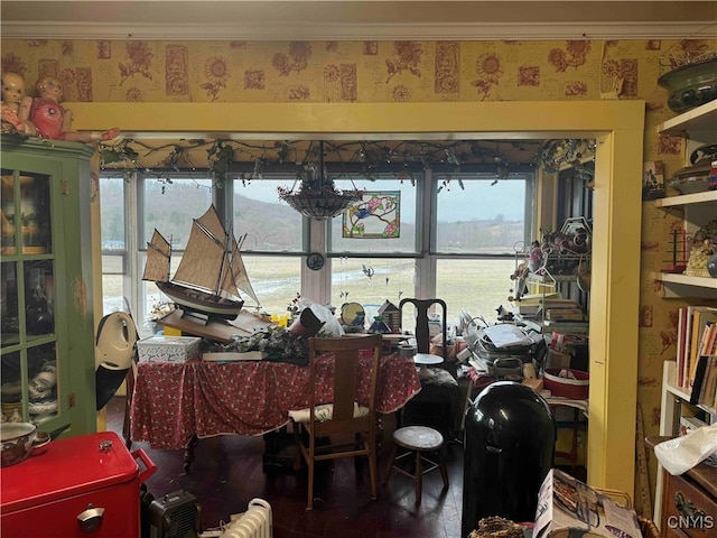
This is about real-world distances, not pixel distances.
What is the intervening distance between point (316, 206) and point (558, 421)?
88.4 inches

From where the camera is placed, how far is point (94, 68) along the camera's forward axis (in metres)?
2.17

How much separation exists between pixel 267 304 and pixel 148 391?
1748 mm

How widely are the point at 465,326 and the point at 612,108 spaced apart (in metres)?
2.48

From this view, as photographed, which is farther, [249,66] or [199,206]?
[199,206]

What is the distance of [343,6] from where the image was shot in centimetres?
192

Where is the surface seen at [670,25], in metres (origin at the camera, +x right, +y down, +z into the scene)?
(1.30, -1.01, 2.06)

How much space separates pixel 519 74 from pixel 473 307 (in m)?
2.76

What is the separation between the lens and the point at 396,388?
10.4 feet

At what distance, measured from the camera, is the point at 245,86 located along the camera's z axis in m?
2.16

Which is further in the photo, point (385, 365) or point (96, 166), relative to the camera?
point (385, 365)

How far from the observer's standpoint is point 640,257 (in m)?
2.14

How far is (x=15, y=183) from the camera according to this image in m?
1.75

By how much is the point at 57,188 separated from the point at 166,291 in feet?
6.08

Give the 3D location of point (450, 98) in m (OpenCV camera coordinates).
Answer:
(0.40, -0.74, 2.14)

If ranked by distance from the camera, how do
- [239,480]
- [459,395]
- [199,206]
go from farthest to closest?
[199,206]
[459,395]
[239,480]

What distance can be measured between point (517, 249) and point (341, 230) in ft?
5.33

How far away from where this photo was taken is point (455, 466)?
3.38 metres

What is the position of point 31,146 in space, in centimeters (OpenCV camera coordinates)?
(-116, -43, 175)

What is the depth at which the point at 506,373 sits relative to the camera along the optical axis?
332 cm

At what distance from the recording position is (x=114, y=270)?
190 inches

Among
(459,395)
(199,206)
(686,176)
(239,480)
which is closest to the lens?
(686,176)

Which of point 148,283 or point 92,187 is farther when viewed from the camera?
point 148,283
